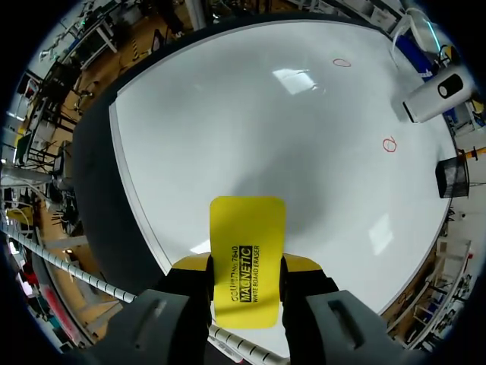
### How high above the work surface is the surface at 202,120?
It's 0.000 meters up.

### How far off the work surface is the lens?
It's 0.160 meters up.

